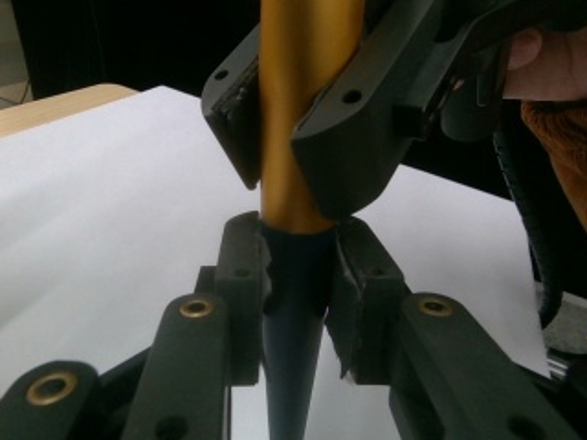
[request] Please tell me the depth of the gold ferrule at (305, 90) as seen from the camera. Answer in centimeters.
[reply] 6.8 centimeters.
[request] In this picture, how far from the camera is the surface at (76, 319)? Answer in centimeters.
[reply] 22.1 centimeters.
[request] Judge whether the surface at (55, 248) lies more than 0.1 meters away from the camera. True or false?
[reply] True.
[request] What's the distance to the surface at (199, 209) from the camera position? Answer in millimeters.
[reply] 339 millimeters.
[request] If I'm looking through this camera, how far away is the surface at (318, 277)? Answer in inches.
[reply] 3.6 inches.
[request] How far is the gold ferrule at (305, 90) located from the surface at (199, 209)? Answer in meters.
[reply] 0.284 meters.
